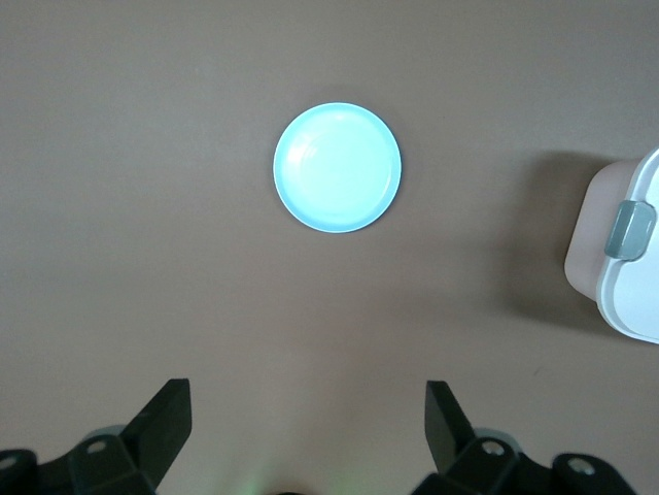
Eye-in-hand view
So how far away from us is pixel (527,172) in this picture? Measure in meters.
0.583 m, roughly.

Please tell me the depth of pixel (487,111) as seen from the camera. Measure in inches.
Depth: 22.5 in.

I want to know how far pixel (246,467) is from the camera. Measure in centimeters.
Approximately 68.7 cm.

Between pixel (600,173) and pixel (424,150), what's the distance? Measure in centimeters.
It comes to 24.3 cm.

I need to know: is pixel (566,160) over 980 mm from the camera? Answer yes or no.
No

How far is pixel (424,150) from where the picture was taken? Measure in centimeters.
Its depth is about 58.5 cm.

